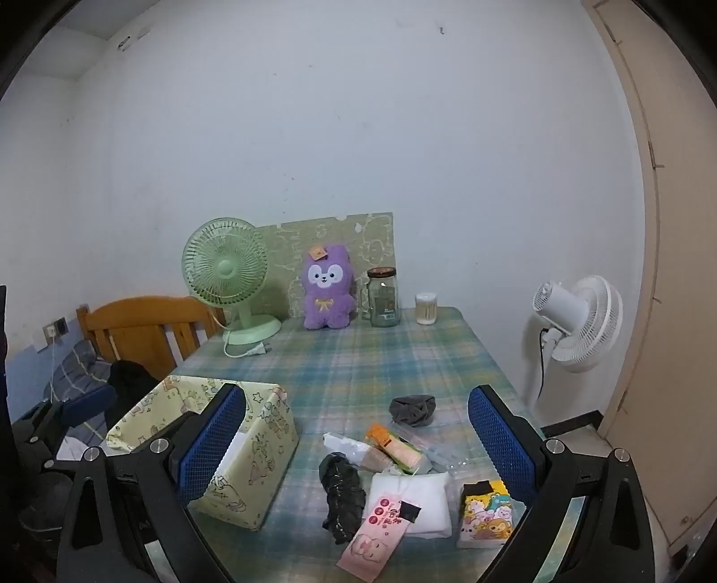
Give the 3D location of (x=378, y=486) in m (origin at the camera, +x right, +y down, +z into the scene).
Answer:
(0.023, 0.181, 0.240)

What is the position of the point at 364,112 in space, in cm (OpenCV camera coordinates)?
(2.2, -53.9, 61.8)

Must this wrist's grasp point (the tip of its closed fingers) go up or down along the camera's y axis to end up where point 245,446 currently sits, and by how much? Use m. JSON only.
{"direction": "down", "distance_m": 0.091}

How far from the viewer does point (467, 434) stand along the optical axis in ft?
1.05

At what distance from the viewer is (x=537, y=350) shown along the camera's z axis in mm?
813

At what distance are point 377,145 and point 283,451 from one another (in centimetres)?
72.2

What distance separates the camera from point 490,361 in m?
0.48

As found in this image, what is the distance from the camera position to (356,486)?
0.24m

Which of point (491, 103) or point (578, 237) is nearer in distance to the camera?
point (491, 103)

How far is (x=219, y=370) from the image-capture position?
1.788ft

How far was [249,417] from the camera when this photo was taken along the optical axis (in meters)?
0.33

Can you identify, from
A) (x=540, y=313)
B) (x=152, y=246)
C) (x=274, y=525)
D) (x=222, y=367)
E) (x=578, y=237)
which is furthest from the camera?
(x=152, y=246)

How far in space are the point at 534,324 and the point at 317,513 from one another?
85.8 cm

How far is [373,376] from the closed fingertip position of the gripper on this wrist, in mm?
369

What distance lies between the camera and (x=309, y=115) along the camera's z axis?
2.051ft

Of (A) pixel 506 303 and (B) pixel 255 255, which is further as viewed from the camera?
(A) pixel 506 303

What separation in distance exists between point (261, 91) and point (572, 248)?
43.17 inches

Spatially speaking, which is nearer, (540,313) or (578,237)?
(540,313)

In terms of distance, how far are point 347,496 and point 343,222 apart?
0.66 meters

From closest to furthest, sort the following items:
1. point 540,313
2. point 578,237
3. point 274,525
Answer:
point 274,525
point 540,313
point 578,237

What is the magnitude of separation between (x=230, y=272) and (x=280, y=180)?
12.26 inches

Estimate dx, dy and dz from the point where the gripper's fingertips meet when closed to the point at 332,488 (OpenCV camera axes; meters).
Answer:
(-0.024, 0.137, 0.096)

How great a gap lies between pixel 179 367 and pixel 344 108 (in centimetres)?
80.1

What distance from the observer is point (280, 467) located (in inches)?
10.84

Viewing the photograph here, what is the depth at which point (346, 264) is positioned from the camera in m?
0.72

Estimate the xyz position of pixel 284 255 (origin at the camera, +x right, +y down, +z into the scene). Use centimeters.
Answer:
(-20.6, -15.3, 76.7)

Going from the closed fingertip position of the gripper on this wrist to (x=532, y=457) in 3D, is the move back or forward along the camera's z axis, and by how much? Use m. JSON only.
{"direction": "back", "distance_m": 0.073}
